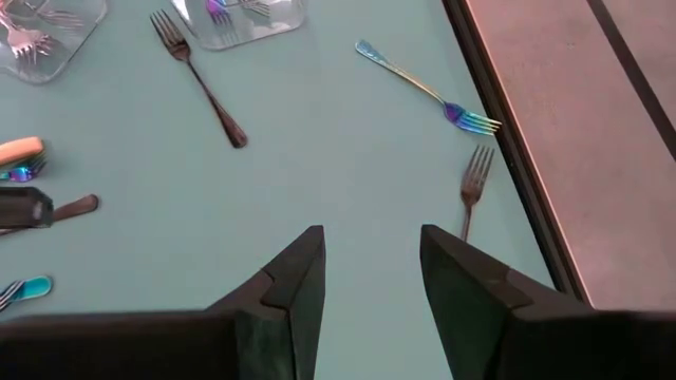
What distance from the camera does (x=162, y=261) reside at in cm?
36.1

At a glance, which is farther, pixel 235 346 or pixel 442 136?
pixel 442 136

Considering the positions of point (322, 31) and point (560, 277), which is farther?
point (322, 31)

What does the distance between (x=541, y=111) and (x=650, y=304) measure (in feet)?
2.60

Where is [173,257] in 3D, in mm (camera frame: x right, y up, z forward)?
(-174, -72, 363)

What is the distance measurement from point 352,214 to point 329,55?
209mm

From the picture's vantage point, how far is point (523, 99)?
4.565 feet

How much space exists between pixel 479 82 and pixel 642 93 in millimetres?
1512

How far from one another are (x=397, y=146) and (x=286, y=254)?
0.34m

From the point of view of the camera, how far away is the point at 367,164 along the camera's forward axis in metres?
0.40

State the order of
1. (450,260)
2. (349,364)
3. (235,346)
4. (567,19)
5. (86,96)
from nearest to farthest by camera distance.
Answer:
(235,346)
(450,260)
(349,364)
(86,96)
(567,19)

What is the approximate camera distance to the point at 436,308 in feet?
0.30

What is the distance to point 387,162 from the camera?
1.322ft

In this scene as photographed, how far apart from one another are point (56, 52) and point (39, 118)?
3.47 inches

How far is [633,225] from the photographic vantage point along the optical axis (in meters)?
1.27

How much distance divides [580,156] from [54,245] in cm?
160.1

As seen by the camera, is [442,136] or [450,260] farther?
[442,136]

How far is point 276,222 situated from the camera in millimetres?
379

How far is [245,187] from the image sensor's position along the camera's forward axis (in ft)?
1.27

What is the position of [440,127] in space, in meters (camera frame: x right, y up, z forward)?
(0.126, 0.076, 0.417)

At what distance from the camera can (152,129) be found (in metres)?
0.40

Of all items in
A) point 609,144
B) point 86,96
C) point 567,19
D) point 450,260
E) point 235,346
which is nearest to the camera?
point 235,346

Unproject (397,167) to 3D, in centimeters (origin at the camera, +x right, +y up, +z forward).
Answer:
(7.1, 2.6, 40.2)
